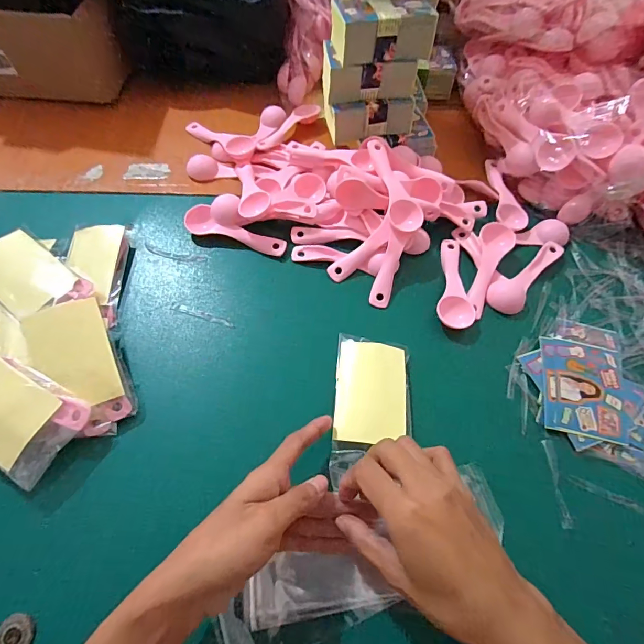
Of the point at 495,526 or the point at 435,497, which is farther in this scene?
the point at 495,526

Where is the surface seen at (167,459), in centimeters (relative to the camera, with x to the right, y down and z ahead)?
(-13.8, 12.3, 35.5)

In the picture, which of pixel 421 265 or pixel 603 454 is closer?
pixel 603 454

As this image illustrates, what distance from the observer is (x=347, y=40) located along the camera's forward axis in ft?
1.25

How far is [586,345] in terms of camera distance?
0.39 metres

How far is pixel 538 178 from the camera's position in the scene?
0.48 m

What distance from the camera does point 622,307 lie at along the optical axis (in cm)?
42.1

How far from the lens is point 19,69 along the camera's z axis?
0.49 metres

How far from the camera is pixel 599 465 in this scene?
1.117 ft

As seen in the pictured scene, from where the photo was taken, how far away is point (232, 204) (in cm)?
42.5

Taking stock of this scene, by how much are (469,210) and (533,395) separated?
21.0 cm

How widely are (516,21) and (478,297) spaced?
0.35m

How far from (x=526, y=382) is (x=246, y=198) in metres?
0.33

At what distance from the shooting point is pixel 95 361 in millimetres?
332

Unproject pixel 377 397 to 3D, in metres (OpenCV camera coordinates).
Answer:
(0.048, 0.066, 0.351)

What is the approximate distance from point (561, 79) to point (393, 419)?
42.9cm

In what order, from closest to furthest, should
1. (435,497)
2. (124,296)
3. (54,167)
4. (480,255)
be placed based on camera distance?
(435,497), (124,296), (480,255), (54,167)

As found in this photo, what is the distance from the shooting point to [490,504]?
32.1 cm

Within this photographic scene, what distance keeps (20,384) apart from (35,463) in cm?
6.2

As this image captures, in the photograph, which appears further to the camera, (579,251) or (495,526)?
(579,251)

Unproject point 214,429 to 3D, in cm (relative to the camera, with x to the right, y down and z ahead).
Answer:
(-10.1, 10.1, 37.1)

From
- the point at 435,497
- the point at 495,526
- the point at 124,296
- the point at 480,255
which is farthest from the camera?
the point at 480,255

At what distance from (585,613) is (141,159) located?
61.0cm
